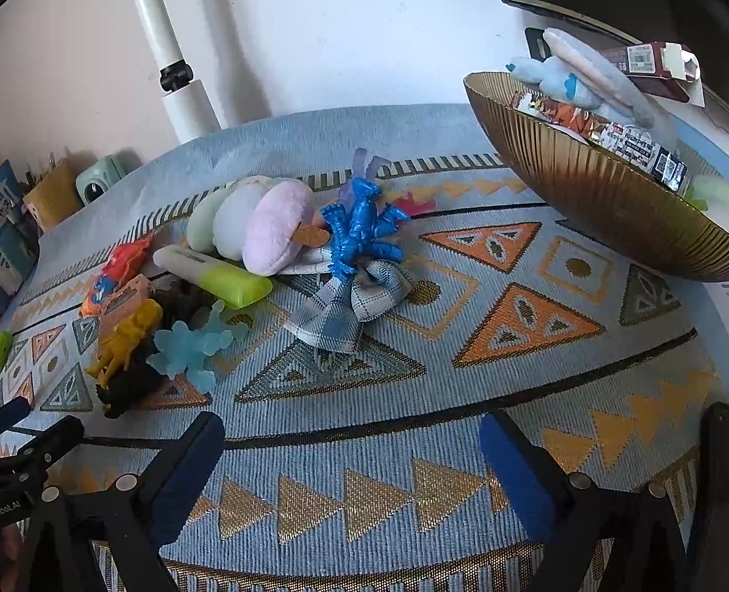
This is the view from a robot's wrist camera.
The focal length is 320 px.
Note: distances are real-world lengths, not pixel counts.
Operator: Please estimate how far the point at <366, 364> lies from the point at <288, 235>.
Robot: 7.4 cm
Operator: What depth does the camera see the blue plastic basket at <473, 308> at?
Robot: Not in view
Operator: How far from the yellow-green highlighter at <214, 273> is the point at <293, 104>?
Robot: 28.6 cm
Operator: Locate a pastel plush with one point.
Robot: <254, 222>
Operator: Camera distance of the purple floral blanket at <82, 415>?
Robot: Not visible
Operator: The point at <370, 368> and the point at <345, 531>: distance?
Robot: 7.0 cm
